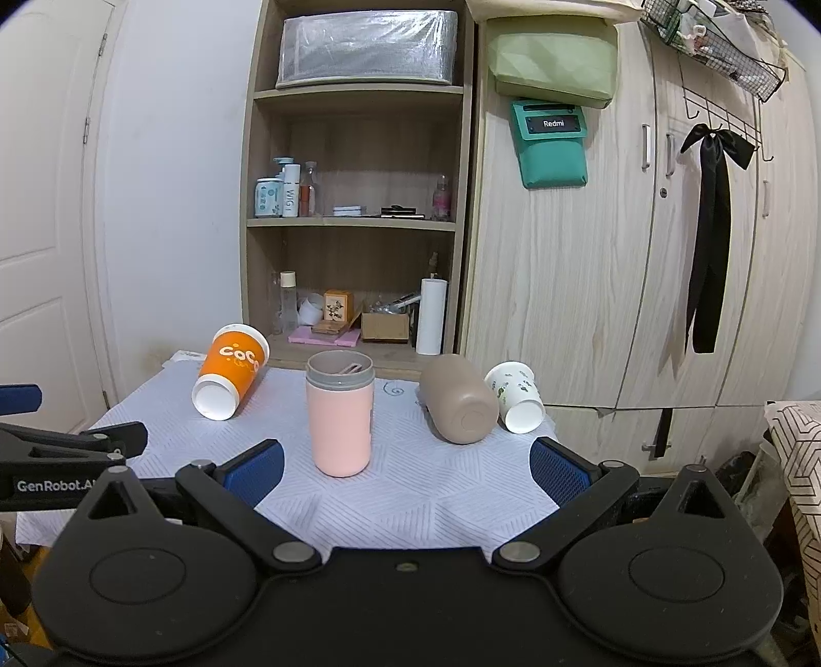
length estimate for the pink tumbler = 12.2 cm.
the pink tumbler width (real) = 5.8 cm.
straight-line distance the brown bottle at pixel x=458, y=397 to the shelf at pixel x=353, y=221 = 51.0 cm.
